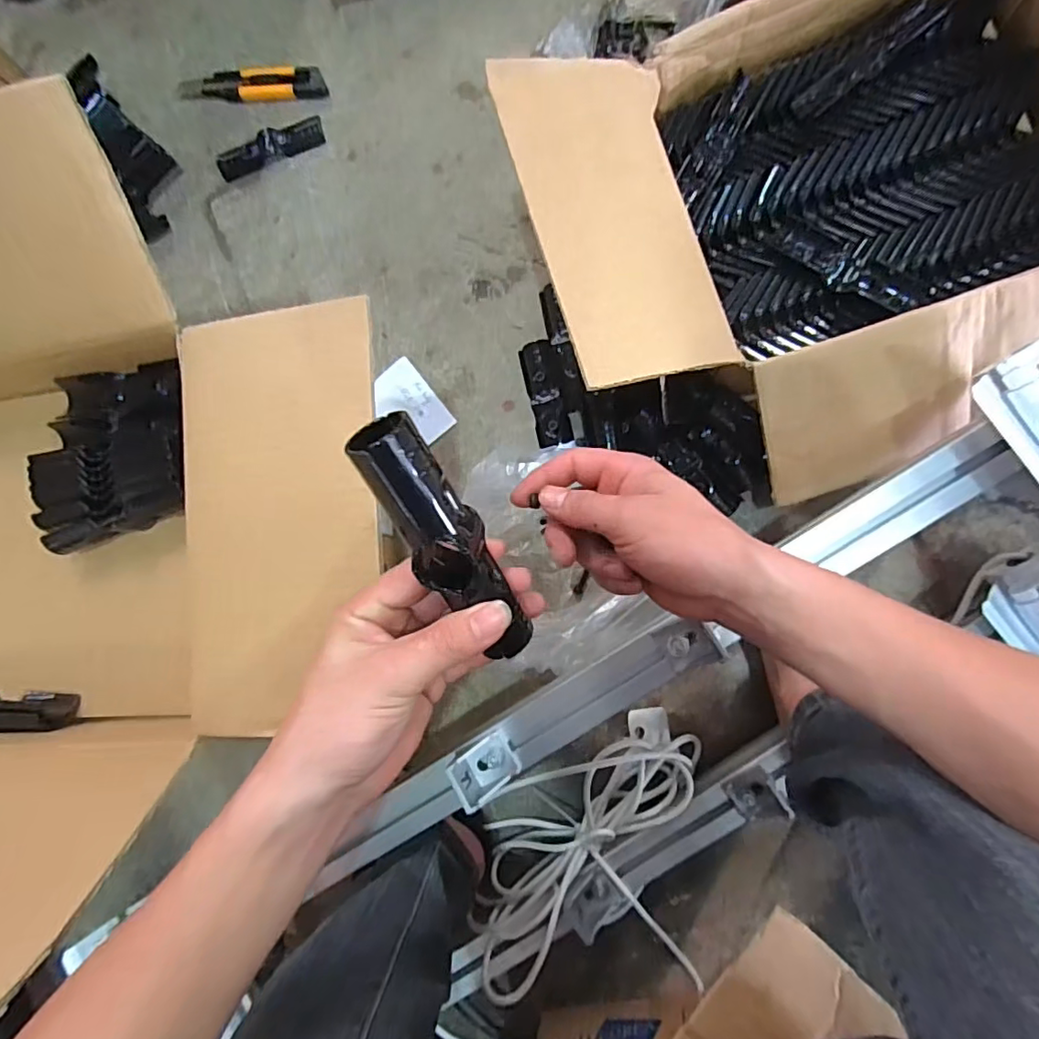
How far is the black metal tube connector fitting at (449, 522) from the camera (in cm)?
26.7
